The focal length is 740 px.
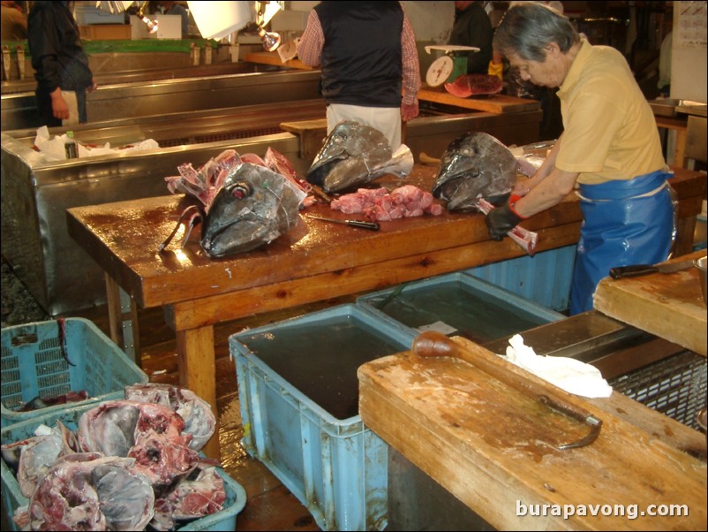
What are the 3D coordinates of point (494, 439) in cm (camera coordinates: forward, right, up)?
(148, 28, -35)

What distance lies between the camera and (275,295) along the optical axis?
9.62ft

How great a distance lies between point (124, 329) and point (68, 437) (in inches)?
49.4

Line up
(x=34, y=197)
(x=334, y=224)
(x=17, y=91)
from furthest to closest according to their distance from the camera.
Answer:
(x=17, y=91)
(x=34, y=197)
(x=334, y=224)

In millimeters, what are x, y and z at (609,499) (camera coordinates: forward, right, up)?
(1312, 454, -415)

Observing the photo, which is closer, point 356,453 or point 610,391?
point 610,391

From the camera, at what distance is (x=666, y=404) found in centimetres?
203

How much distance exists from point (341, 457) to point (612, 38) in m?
13.3

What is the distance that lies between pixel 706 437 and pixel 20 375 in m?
2.97

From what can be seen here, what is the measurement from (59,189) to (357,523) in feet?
9.34

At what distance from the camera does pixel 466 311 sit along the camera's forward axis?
3.43m

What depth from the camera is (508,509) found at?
1395mm

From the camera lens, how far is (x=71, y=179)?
4422mm

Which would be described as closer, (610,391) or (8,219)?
(610,391)

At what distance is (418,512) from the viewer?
212 cm

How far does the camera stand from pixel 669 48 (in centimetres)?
864

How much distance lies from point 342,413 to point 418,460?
1.01 metres

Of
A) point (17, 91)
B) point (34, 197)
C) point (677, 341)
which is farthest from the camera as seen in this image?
point (17, 91)

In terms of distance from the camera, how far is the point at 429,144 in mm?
5801

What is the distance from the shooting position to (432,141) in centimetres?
580

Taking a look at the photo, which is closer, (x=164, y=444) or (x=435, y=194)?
(x=164, y=444)

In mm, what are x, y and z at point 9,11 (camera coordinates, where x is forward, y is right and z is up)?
(7652, -3572, 2639)

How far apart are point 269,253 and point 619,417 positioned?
164cm
